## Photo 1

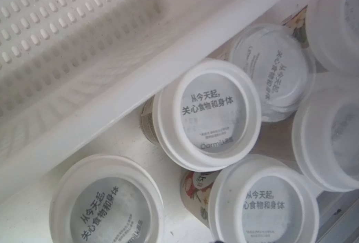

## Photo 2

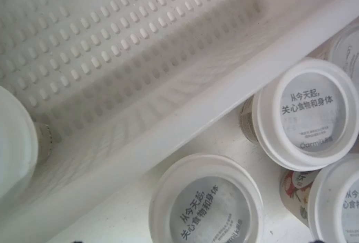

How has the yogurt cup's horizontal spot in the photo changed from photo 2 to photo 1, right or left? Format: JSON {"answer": "left"}
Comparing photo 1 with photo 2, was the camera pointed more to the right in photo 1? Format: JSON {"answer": "yes"}
